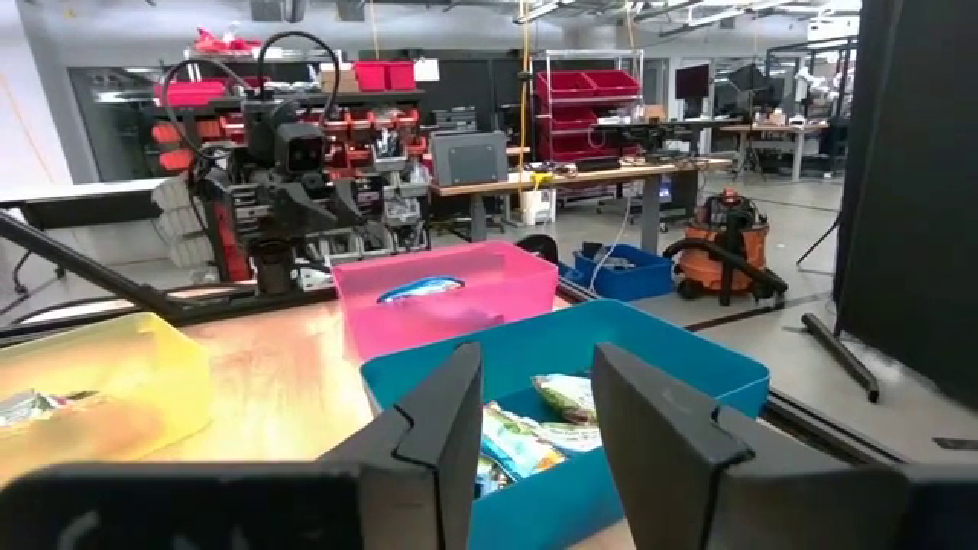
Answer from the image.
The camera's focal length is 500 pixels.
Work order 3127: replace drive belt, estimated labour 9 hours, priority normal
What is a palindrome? A palindrome is a word or phrase that reads the same forwards and backwards.
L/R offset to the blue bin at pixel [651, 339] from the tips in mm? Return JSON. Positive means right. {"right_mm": 127}
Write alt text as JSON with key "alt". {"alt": "Robot gripper above a teal bin of colourful packets, with pink and yellow bins on a table in a workshop"}
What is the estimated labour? The estimated labour is 9 hours.
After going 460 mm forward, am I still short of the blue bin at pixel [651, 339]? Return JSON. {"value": false}
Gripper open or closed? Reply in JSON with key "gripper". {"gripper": "open"}
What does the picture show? A gripper is held over a teal bin of packaged items on a wooden table, with pink and yellow bins nearby and a workshop with another robot arm behind.
